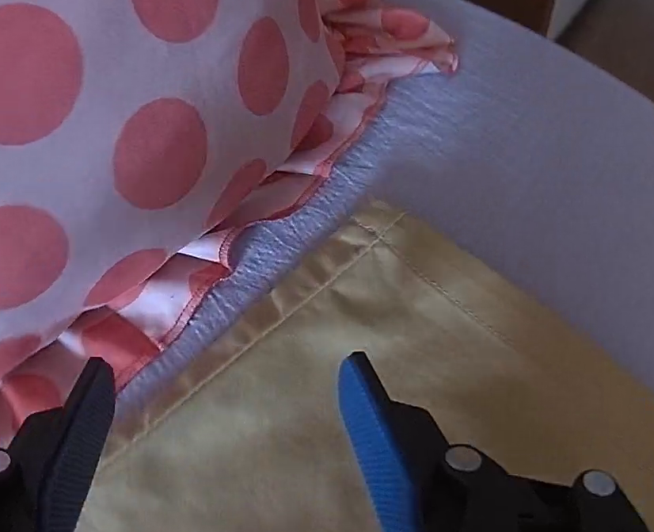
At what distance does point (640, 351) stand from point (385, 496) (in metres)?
0.12

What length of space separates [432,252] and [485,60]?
0.443 ft

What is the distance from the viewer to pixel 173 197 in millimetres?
127

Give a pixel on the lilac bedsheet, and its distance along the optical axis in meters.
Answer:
(584, 170), 0.195 meters

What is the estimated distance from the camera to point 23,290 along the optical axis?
0.10 meters

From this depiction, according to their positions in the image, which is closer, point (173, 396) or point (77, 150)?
point (77, 150)

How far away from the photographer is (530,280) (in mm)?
163

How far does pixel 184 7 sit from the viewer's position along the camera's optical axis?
4.09 inches

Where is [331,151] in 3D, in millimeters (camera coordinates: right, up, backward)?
(2, 45, -190)

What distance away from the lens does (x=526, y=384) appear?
0.468 ft

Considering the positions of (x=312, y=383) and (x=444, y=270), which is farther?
(x=444, y=270)

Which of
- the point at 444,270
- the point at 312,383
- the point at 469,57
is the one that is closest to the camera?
the point at 312,383

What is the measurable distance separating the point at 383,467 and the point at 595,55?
1704 millimetres

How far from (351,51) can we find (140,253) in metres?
0.14

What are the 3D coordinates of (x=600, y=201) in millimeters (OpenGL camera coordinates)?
(119, 25, -185)

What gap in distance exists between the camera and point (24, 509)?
0.190ft

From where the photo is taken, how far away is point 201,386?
14.0cm

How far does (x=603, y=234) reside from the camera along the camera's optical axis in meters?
0.18
